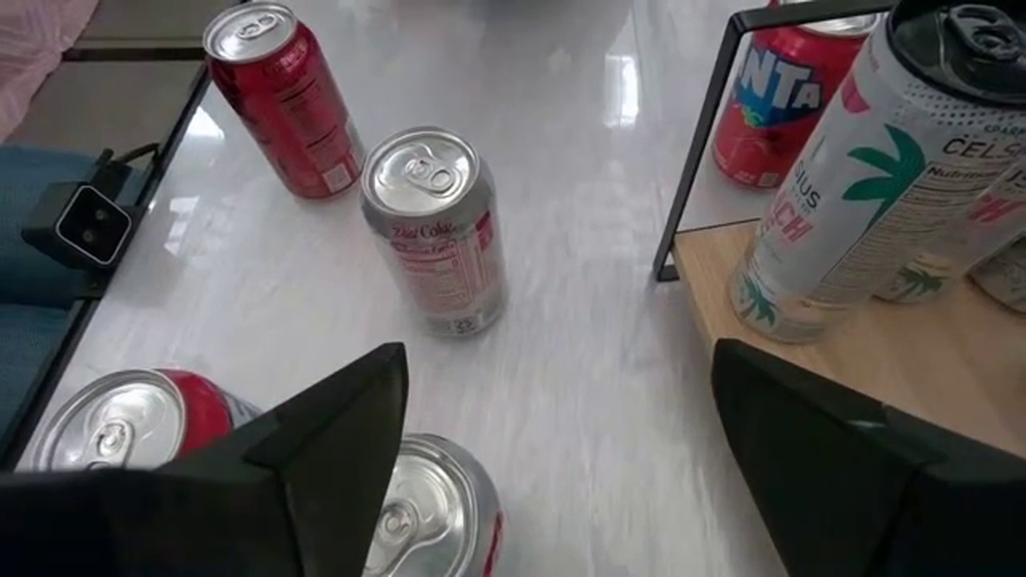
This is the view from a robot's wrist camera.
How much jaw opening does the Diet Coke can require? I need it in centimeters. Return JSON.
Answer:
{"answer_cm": 5.3}
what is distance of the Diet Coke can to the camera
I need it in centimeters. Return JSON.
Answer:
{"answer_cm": 23.1}
